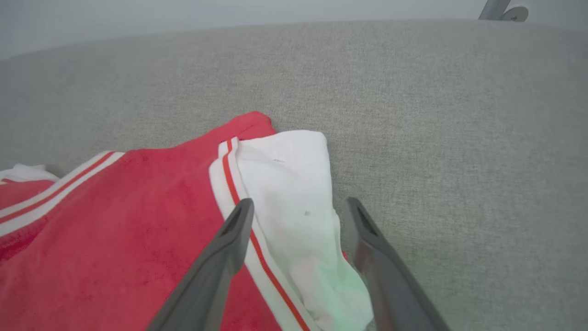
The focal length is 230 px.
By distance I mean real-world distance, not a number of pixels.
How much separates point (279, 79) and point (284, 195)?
0.139 meters

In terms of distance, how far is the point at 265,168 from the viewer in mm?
158

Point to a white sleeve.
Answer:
(294,184)

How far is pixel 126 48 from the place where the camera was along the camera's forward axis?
31.3 cm

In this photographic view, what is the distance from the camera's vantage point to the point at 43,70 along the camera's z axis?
328mm

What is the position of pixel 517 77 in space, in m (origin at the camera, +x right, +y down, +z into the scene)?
(0.213, -0.082, 0.208)

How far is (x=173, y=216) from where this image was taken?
16.2cm

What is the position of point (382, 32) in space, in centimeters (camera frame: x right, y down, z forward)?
(10.1, -14.9, 25.5)

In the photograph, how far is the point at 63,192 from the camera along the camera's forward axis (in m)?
0.183

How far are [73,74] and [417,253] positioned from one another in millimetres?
456

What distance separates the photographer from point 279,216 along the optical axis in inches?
5.60

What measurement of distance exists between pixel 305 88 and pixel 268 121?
2.15 inches

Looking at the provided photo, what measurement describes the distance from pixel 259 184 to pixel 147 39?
1.020ft

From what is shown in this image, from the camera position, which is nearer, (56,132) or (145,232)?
(145,232)

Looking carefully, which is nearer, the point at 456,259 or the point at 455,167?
the point at 456,259

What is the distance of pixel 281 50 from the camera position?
258 millimetres

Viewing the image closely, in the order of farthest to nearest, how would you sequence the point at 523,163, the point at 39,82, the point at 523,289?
the point at 39,82 → the point at 523,163 → the point at 523,289

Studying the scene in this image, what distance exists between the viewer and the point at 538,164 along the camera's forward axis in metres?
0.169
